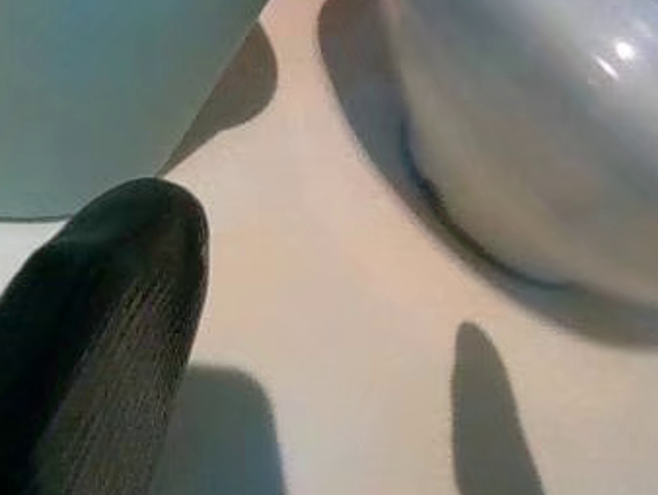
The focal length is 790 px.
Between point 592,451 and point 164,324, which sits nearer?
point 164,324

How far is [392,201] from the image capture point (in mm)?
197

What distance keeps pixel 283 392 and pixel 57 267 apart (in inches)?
2.88

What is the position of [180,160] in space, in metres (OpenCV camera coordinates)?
(-0.030, -0.018, 0.163)

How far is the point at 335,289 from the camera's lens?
0.541 ft

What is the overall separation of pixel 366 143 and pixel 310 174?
2.9cm

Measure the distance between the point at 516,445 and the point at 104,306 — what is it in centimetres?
11.6

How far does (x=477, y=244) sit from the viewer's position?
0.675 feet

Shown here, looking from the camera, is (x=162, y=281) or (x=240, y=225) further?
(x=240, y=225)

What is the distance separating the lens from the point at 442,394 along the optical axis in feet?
0.533

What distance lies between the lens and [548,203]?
0.547ft

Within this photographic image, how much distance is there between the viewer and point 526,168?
0.163 m

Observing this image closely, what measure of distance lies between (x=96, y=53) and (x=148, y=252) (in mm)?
39

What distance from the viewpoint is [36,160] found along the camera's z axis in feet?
0.398

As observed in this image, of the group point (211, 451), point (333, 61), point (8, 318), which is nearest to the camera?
point (8, 318)

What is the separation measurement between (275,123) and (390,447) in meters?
0.083

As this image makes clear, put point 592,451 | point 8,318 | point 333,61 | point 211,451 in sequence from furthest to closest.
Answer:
1. point 333,61
2. point 592,451
3. point 211,451
4. point 8,318

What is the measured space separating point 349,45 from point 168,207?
0.162m

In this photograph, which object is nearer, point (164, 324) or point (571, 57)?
point (164, 324)

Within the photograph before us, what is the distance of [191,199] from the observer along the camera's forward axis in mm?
95

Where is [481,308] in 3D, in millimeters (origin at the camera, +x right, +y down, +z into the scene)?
(36, 14, 189)

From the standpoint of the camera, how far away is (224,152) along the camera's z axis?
0.174 meters

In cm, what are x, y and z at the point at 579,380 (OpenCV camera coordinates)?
(6.1, 3.2, 19.2)
